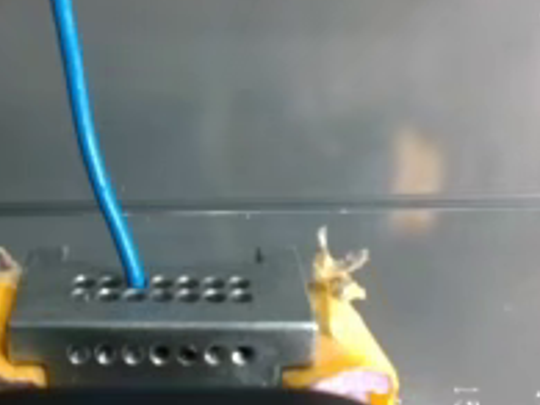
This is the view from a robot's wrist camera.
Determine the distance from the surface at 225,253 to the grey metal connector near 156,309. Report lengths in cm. Approx. 12.6cm.
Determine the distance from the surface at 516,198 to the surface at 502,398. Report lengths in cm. Approx. 5.5cm.
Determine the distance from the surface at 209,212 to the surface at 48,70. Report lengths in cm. Approx. 6.2cm.
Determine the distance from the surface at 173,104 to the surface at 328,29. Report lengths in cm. Approx. 4.6cm.
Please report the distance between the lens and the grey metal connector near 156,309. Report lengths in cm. Approx. 11.3cm.
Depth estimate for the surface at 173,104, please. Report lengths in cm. Approx. 23.2cm.
